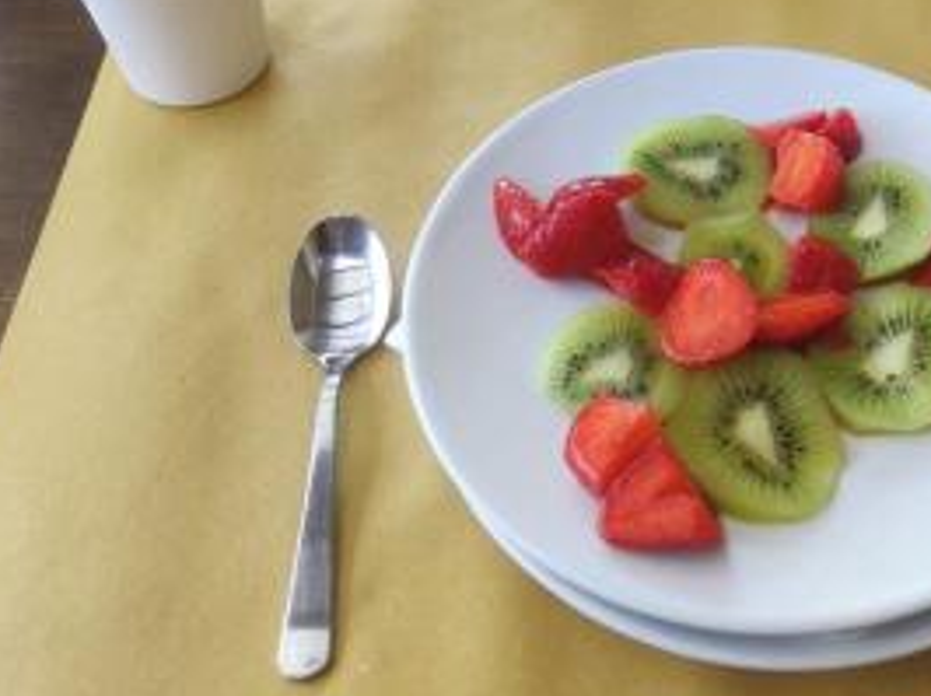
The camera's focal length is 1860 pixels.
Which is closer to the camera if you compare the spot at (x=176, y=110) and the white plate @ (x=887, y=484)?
the white plate @ (x=887, y=484)

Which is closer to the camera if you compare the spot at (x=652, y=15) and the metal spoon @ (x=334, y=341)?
the metal spoon @ (x=334, y=341)

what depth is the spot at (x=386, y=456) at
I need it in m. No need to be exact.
0.51 meters

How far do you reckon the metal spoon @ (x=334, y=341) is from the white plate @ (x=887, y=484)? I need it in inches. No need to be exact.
6 inches

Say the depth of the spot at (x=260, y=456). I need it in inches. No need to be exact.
20 inches

